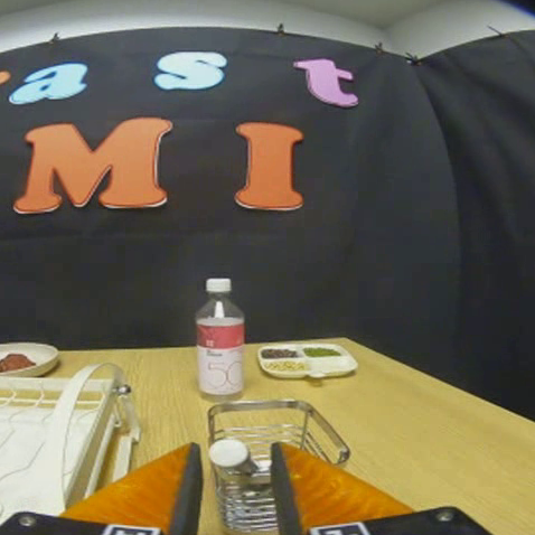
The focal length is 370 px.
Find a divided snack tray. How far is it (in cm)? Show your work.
Position in the image: (308, 359)
Edge pixels: (257, 361), (356, 361)
Apparent size = 356 - 257 = 99 px
True size ≈ 15.8 cm
Distance = focal length × true size / apparent size = 370 × 15.8 / 99 = 59.1 cm
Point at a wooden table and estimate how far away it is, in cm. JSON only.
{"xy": [451, 453], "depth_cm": 27.1}
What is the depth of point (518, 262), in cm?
64.1
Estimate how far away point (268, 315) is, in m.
0.758
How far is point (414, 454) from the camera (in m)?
0.281
